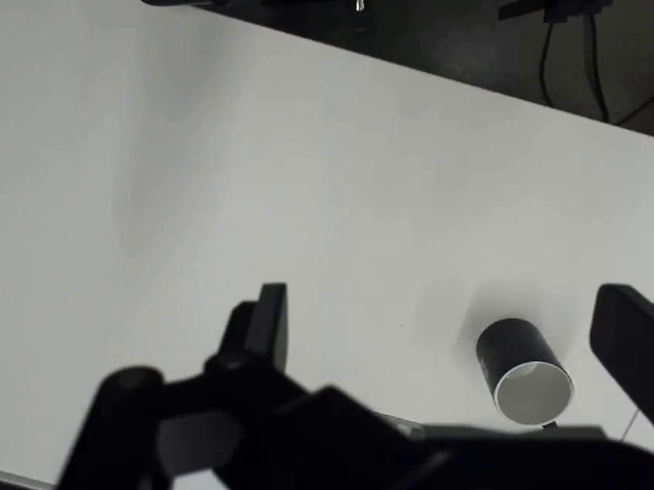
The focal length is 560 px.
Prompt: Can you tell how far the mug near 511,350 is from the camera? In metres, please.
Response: I'd estimate 0.632 metres.

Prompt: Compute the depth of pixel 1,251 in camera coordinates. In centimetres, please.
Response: I'd say 70.1 centimetres.

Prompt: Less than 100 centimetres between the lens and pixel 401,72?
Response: yes

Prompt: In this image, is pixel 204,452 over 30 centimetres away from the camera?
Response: no

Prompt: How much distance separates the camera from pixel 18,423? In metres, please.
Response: Roughly 0.786 metres.

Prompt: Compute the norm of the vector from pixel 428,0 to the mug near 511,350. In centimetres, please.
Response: roughly 99.7 centimetres

